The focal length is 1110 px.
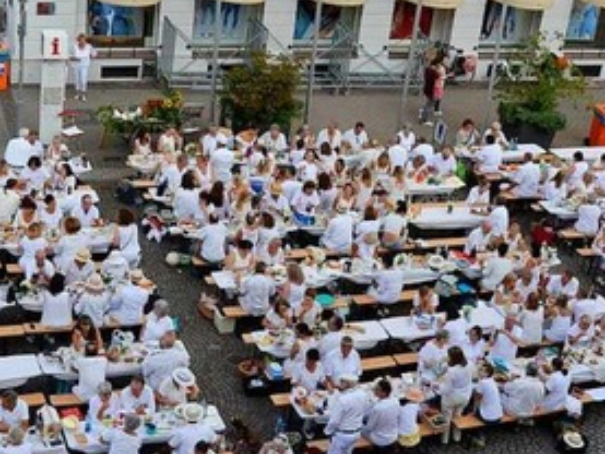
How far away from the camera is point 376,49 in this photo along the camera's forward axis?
107 feet

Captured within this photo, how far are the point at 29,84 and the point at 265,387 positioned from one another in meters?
14.6

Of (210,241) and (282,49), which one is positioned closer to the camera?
(210,241)

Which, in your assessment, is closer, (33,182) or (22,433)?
(22,433)

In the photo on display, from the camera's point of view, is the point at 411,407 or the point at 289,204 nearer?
the point at 411,407

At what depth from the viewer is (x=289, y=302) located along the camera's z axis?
724 inches

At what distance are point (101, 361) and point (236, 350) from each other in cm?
342

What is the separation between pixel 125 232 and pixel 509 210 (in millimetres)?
9935

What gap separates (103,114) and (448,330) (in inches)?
436

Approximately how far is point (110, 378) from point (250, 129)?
9.82 metres

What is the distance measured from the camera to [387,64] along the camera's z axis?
32763mm

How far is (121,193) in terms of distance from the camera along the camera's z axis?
909 inches

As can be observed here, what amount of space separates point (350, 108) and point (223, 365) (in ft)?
45.6

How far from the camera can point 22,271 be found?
18849mm

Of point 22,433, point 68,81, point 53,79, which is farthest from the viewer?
point 68,81

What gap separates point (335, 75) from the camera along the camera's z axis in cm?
3192

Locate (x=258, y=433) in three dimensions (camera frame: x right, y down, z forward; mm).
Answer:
(-661, 3088, 16693)

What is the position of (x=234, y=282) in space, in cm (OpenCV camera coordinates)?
(-116, 95, 1895)

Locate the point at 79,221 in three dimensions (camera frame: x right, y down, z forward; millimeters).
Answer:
(-4060, -100, 20020)

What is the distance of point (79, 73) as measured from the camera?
1120 inches

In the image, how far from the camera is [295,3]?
3104 centimetres

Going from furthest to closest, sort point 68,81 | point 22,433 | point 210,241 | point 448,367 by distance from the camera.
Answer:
point 68,81
point 210,241
point 448,367
point 22,433

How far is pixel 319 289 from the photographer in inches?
792
